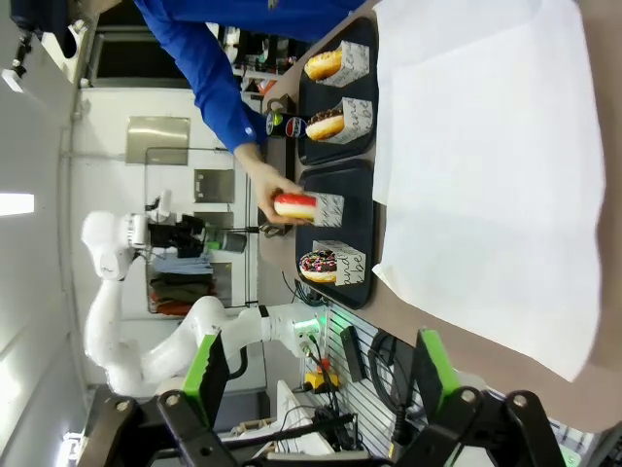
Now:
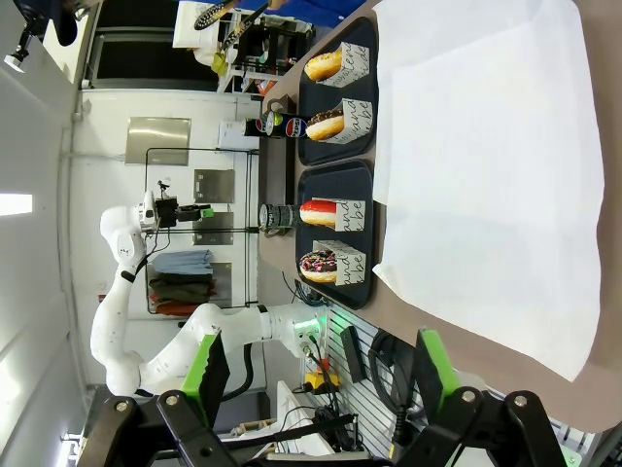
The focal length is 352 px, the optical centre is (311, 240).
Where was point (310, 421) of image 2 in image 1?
[310, 421]
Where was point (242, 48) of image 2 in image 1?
[242, 47]
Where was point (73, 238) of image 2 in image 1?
[73, 238]
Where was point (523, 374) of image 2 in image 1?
[522, 373]
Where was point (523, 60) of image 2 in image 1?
[522, 60]
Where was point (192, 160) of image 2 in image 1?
[192, 159]
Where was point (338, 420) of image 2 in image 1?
[338, 420]
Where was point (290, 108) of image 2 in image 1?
[289, 108]
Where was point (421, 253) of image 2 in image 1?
[420, 253]
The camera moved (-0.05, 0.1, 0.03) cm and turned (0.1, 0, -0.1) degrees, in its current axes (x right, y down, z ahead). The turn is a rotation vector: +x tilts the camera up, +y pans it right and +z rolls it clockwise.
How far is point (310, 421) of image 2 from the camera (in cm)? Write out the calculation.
Match in image 1: (310, 421)
Lens distortion: too large to triangulate
Estimated depth ≈ 104.2 cm
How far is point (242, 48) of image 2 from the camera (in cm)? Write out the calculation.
Match in image 1: (242, 47)
Lens distortion: too large to triangulate
Estimated depth ≈ 235.0 cm
